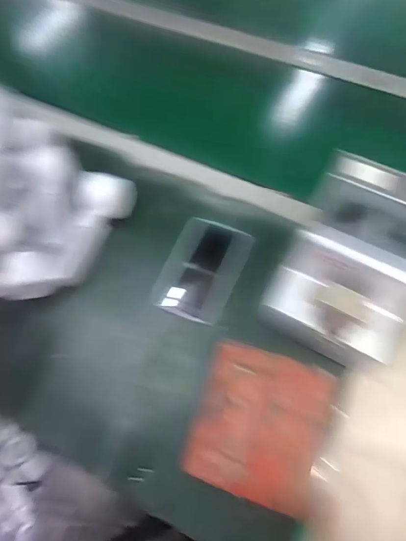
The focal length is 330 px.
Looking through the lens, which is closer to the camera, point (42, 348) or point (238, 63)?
point (42, 348)

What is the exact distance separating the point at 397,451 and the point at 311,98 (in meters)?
0.55

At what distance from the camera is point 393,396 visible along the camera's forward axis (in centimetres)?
39.2

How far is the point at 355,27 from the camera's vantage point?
3.790ft

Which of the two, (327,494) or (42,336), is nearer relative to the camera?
(327,494)

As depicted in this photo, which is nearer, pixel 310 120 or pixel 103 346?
pixel 103 346

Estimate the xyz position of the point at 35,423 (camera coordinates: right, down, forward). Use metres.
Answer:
(-0.210, 0.191, 0.416)

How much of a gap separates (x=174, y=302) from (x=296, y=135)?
15.75 inches

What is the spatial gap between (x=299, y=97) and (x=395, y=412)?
20.35 inches

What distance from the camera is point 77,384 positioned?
0.47 m

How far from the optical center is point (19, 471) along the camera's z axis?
0.67 m

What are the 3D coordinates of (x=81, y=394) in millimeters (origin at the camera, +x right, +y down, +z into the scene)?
(-173, 177, 476)

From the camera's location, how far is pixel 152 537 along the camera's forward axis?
48.3 cm

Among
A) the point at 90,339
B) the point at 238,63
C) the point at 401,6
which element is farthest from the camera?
the point at 401,6

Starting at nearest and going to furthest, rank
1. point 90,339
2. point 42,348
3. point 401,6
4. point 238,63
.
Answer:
point 42,348 < point 90,339 < point 238,63 < point 401,6

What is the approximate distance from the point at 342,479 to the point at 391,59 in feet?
4.55

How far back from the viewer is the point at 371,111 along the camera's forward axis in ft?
1.91

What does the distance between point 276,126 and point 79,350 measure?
0.51m

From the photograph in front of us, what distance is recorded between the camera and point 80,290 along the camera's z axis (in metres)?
0.49

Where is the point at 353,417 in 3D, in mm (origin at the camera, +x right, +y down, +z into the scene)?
(174, 170, 385)

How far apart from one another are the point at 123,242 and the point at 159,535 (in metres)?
0.44

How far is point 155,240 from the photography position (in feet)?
1.85

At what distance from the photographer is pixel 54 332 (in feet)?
1.48
